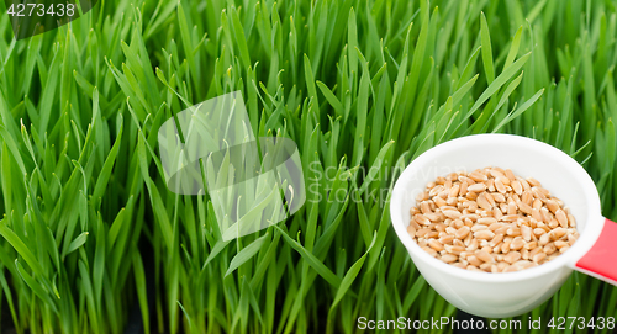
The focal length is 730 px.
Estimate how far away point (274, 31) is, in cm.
26.5
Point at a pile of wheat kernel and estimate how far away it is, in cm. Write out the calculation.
Position in the image: (491, 221)
Edges: (410, 212), (575, 229)
Span in the image = √((575 − 410)² + (229 − 212)²) = 166 px
Real span ≈ 5.7 cm
Distance from the camera = focal length × real span ÷ span in the image = 730 × 5.7 ÷ 166 = 25.1 cm
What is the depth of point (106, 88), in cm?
27.4
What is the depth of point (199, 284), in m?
0.26
